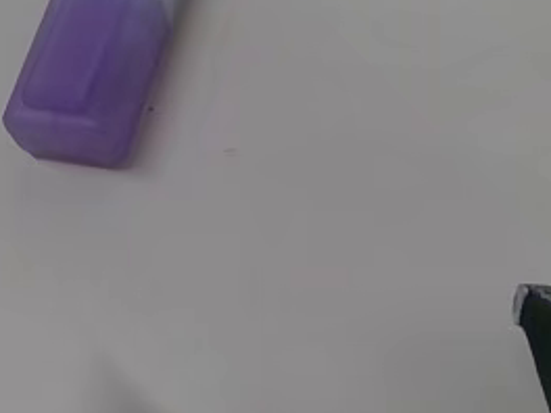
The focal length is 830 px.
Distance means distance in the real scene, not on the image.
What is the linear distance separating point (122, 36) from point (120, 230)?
38 mm

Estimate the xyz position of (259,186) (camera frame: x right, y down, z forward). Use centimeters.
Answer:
(-0.3, -0.4, 16.3)

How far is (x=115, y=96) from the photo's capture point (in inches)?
6.21

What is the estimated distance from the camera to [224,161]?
0.166m

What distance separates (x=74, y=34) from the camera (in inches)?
6.32

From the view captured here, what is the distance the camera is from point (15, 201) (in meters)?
0.165

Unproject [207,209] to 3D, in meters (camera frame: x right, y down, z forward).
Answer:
(-0.014, 0.001, 0.161)

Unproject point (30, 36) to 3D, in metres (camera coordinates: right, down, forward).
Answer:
(-0.056, -0.039, 0.183)

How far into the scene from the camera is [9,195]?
16.6 cm

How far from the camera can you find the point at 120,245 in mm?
159

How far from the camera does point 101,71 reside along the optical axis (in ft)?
0.517

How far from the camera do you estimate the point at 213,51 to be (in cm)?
17.8

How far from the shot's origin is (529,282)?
0.466ft
